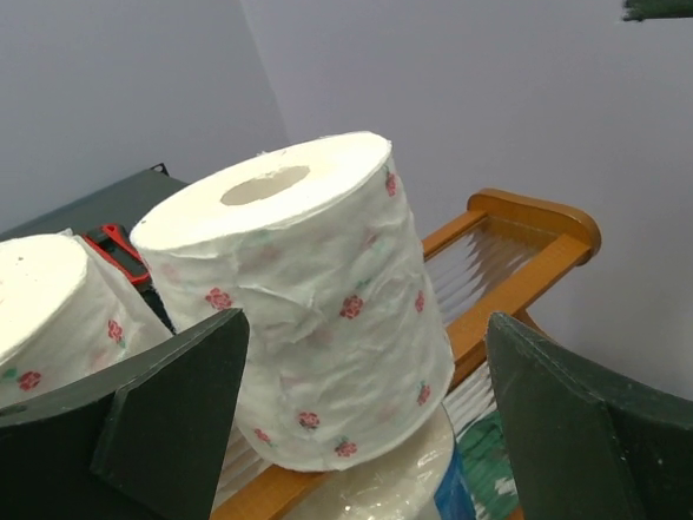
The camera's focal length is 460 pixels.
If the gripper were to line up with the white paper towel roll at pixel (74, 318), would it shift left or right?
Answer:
Left
